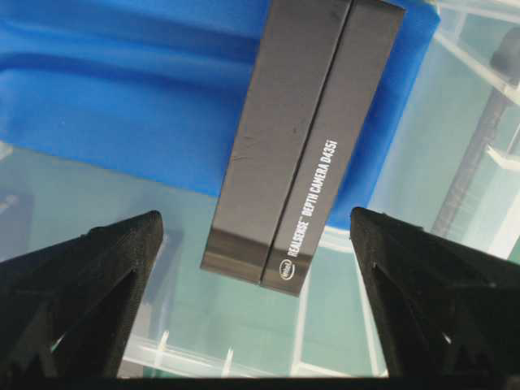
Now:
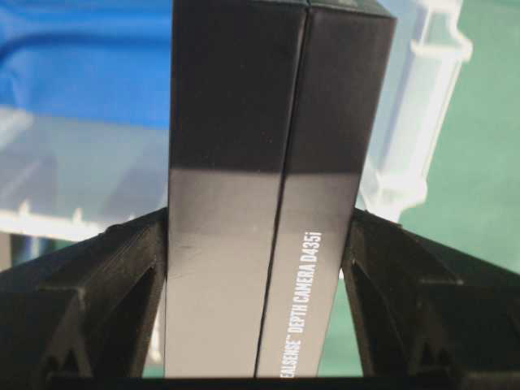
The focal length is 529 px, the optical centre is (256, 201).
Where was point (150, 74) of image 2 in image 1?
[153, 120]
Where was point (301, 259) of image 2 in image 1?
moved
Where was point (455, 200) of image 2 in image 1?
hidden
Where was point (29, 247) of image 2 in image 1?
out of view
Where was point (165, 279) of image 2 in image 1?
moved
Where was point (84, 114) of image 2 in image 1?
[70, 154]
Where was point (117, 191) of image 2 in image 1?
hidden
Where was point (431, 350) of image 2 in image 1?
on the gripper
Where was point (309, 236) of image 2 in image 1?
moved
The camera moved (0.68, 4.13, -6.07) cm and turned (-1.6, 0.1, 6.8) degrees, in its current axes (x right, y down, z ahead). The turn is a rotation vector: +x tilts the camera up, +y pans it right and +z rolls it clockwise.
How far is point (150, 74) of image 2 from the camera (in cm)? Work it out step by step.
In image 1: (153, 120)
Lens distortion: small
Corrected for the turn = (153, 120) rotated by (1.6, -0.1, -6.8) degrees = (142, 118)
Shift in y = 118 − 74 = 44 px
Pixels from centre = 118 − 201 = -83 px
Depth = (focal length × move down − pixels from centre × move ahead) ÷ shift = (529 × 4.13 − (-83) × (-6.07)) ÷ 44 = (2184.77 − 503.81) ÷ 44 = 1680.96 ÷ 44 = 38.2 cm
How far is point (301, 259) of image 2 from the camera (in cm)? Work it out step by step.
In image 1: it moved, so can't triangulate
Depth ≈ 14.5 cm
